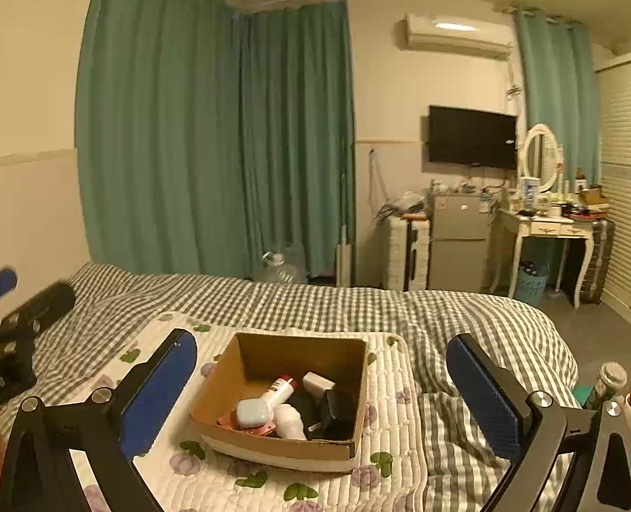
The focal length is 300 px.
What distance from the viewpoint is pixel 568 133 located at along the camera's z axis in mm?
1656

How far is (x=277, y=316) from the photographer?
70.2 centimetres

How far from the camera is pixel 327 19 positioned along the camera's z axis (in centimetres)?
192.9

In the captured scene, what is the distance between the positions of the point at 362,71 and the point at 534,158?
1556 millimetres

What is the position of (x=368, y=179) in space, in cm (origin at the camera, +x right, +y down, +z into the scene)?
(40.9, -59.7, 226.3)

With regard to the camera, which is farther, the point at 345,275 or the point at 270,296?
the point at 345,275

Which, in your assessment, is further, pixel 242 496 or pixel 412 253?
pixel 412 253

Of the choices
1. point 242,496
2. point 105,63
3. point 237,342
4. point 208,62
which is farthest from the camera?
point 208,62

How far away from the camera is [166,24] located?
1180mm

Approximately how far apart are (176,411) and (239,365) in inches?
5.76

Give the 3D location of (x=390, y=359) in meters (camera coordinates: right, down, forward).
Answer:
(0.143, 0.200, 0.542)

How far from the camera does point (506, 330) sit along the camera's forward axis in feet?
1.430

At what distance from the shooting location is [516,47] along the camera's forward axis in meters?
1.618

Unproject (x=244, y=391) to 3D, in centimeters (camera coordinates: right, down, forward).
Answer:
(-13.1, 24.8, 50.0)

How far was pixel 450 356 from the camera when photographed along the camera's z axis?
0.338 feet

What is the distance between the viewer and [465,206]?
5.923 feet

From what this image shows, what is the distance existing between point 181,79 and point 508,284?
2.726 meters

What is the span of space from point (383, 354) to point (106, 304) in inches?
25.32

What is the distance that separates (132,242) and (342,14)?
2.307 m

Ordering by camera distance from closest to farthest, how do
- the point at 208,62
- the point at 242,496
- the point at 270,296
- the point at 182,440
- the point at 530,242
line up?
the point at 242,496
the point at 182,440
the point at 270,296
the point at 208,62
the point at 530,242

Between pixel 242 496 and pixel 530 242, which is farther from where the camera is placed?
pixel 530 242

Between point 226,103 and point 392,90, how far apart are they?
1299 millimetres

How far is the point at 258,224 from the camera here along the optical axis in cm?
256.3
